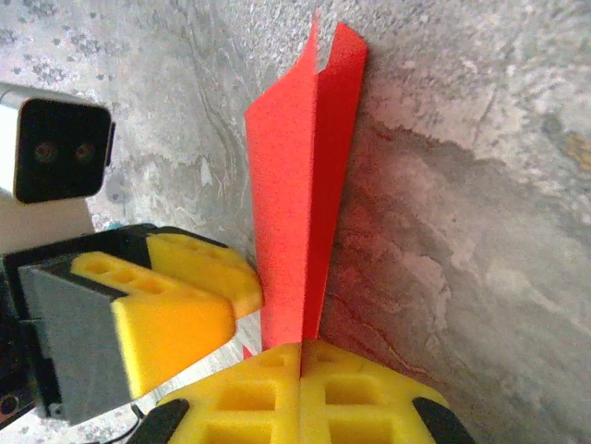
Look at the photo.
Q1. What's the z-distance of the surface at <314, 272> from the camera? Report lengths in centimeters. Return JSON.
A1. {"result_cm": 11.7}

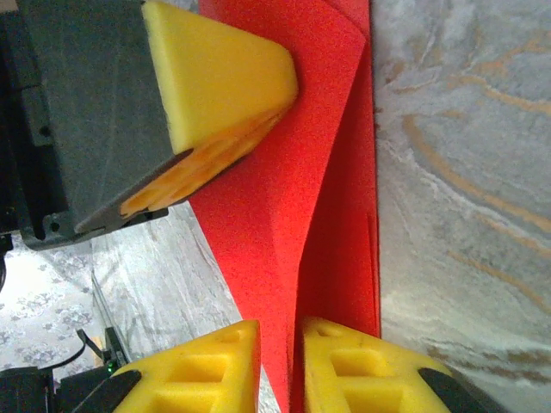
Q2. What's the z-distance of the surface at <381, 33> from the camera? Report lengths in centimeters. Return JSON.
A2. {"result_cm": 7.5}

